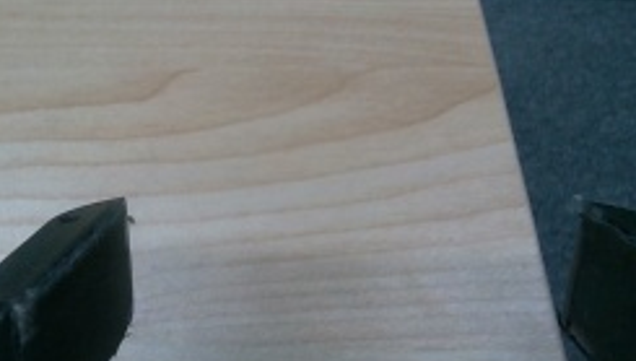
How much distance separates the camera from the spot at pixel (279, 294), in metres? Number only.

0.127

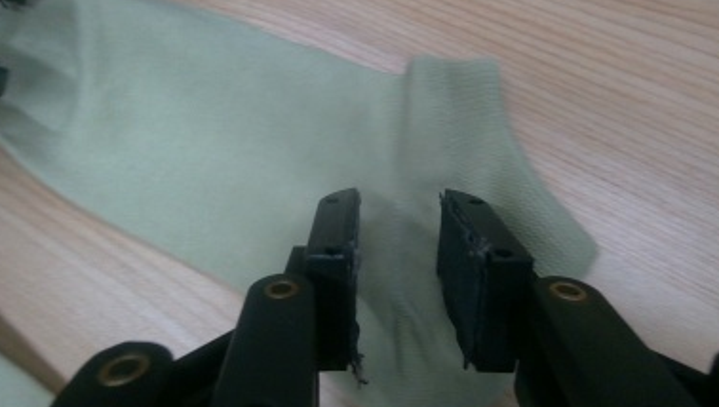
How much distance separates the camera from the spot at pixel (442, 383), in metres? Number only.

0.089

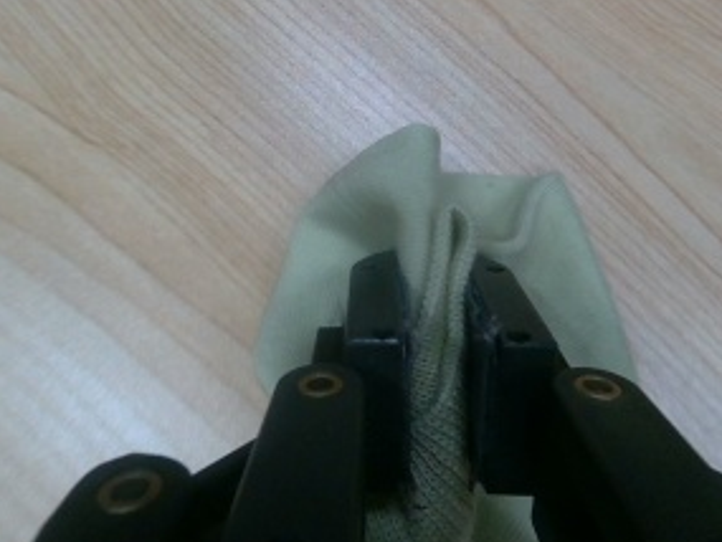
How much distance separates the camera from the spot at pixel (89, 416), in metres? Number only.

0.111

